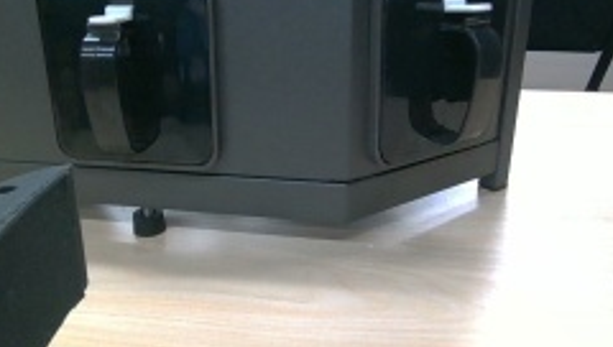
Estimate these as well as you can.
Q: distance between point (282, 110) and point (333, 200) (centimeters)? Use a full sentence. The distance from point (282, 110) to point (333, 200) is 3.6cm.
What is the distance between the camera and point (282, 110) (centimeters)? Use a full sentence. The photo places point (282, 110) at a depth of 19.0cm.
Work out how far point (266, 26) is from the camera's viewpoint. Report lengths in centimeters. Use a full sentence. Relative to the camera, point (266, 26) sits at a depth of 18.1cm.
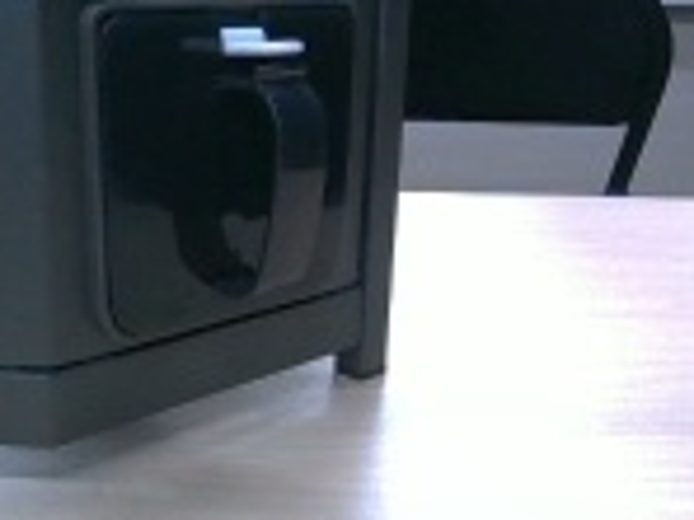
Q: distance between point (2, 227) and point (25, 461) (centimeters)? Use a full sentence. The distance from point (2, 227) to point (25, 461) is 5.4cm.
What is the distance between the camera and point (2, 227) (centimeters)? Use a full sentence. The photo places point (2, 227) at a depth of 17.6cm.
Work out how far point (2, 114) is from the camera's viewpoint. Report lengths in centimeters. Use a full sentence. Relative to the camera, point (2, 114) sits at a depth of 17.1cm.
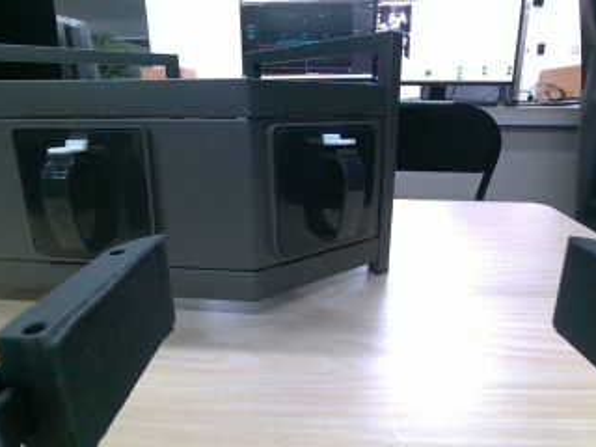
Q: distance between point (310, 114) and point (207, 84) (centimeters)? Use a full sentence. The distance from point (310, 114) to point (207, 84) is 4.7cm.
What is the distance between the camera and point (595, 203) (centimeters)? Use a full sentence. The photo places point (595, 203) at a depth of 119.0cm.
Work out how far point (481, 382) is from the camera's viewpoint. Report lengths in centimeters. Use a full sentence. Relative to the camera, point (481, 382) sits at a depth of 14.9cm.
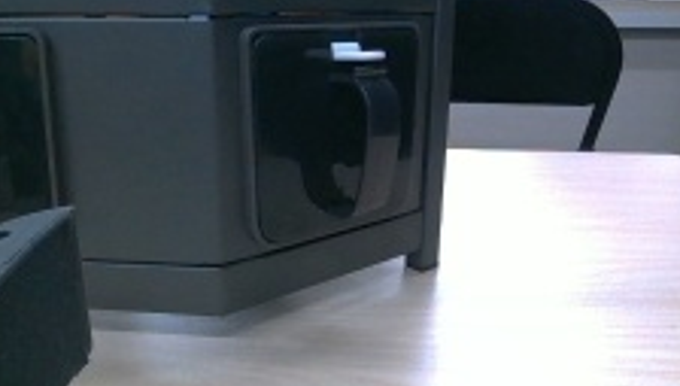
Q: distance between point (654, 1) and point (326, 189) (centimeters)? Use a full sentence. The distance from point (654, 1) to point (326, 189) is 154.9cm.
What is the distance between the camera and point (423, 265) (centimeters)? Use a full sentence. The photo places point (423, 265) at a depth of 25.0cm.
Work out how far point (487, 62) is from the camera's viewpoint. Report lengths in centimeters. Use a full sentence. Relative to the camera, point (487, 62) sits at a depth of 102.3cm.
